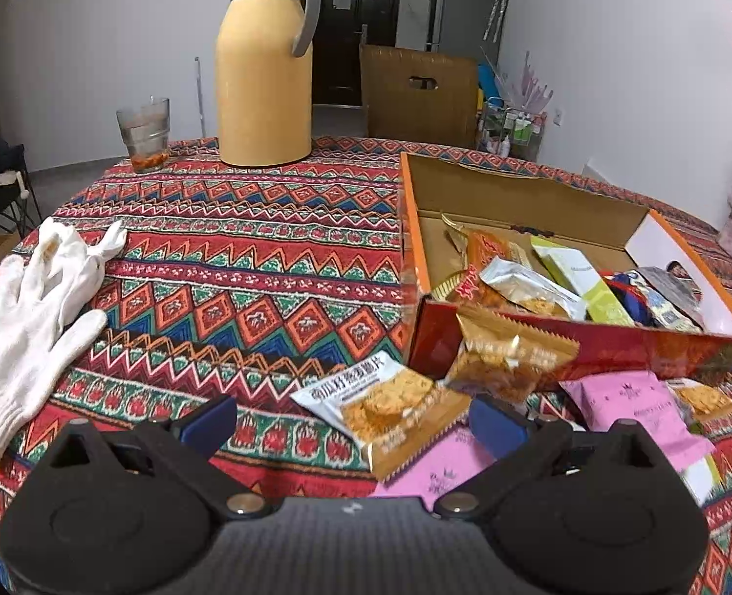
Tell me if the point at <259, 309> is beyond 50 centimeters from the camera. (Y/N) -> N
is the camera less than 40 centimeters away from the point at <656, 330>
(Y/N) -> Y
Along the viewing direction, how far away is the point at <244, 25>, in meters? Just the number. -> 0.35
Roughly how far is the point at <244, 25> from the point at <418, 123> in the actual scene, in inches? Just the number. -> 31
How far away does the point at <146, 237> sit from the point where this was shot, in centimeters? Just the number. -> 32
